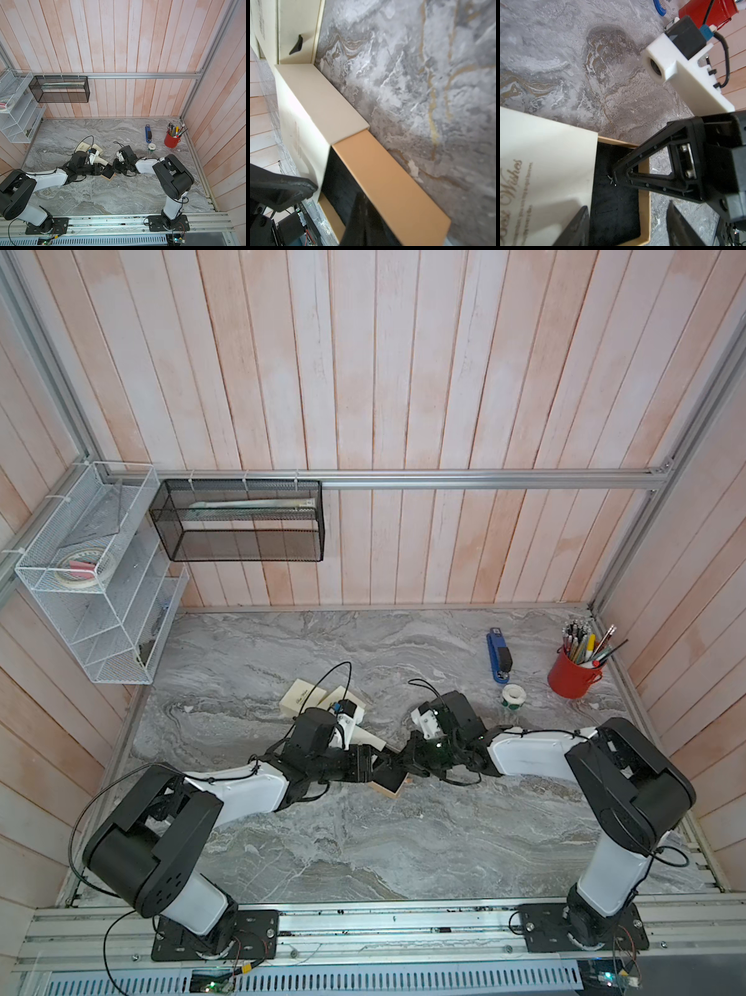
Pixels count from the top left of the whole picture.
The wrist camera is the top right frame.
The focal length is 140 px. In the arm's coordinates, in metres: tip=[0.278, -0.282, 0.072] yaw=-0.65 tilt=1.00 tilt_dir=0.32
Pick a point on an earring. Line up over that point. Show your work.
Earring: at (610, 178)
Where the gripper would land: (599, 203)
Gap right in the image ≈ 0.011 m
Gap up in the image ≈ 0.018 m
Image right, in the arm's axes = (cos(yaw), sin(yaw)) = (cos(-0.65), sin(-0.65)) = (0.796, -0.605)
Image up, in the arm's axes = (-sin(yaw), cos(yaw)) = (0.605, 0.796)
Move = gap right × image right + gap up × image up = 0.011 × (0.796, -0.605) + 0.018 × (0.605, 0.796) = (0.020, 0.008) m
New position = tip + move = (0.278, -0.282) + (0.020, 0.008) = (0.298, -0.274) m
Distance to move = √(0.020² + 0.008²) = 0.022 m
Lined up before moving (within 0.02 m)? 0.022 ≥ 0.02, so no
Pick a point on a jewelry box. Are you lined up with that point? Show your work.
Jewelry box: at (516, 136)
Where the gripper would land: (599, 203)
Gap right in the image ≈ -0.066 m
Gap up in the image ≈ 0.040 m
Image right, in the arm's axes = (cos(yaw), sin(yaw)) = (cos(-0.65), sin(-0.65)) = (0.796, -0.605)
Image up, in the arm's axes = (-sin(yaw), cos(yaw)) = (0.605, 0.796)
Move = gap right × image right + gap up × image up = -0.066 × (0.796, -0.605) + 0.040 × (0.605, 0.796) = (-0.028, 0.072) m
New position = tip + move = (0.278, -0.282) + (-0.028, 0.072) = (0.250, -0.210) m
Distance to move = √((-0.028)² + 0.072²) = 0.077 m
Lined up (within 0.02 m)? 0.077 ≥ 0.02, so no
